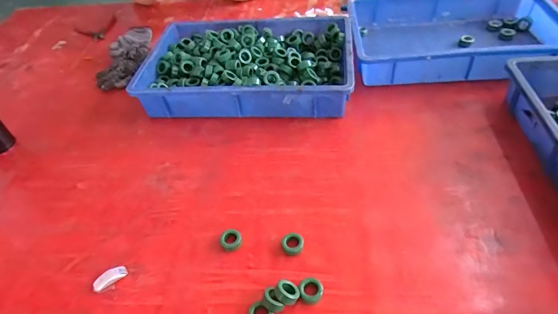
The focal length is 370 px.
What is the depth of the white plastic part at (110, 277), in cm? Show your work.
Opposite edges: (92, 289), (126, 267)
True span ≈ 5.6 cm
Span in pixels = √((126 - 92)² + (289 - 267)²) = 40 px
Distance from the camera = focal length · true span / span in pixels = 370 · 5.6 / 40 = 51.8 cm
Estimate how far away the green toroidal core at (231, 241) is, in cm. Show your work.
Opposite edges: (219, 240), (241, 240)
True span ≈ 3.3 cm
Span in pixels = 241 - 219 = 22 px
Distance from the camera = focal length · true span / span in pixels = 370 · 3.3 / 22 = 55.5 cm
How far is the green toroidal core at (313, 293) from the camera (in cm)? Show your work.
Opposite edges: (310, 277), (310, 304)
True span ≈ 3.4 cm
Span in pixels = 304 - 277 = 27 px
Distance from the camera = focal length · true span / span in pixels = 370 · 3.4 / 27 = 46.6 cm
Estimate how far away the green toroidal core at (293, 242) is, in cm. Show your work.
Opposite edges: (292, 232), (292, 255)
True span ≈ 3.3 cm
Span in pixels = 255 - 232 = 23 px
Distance from the camera = focal length · true span / span in pixels = 370 · 3.3 / 23 = 53.1 cm
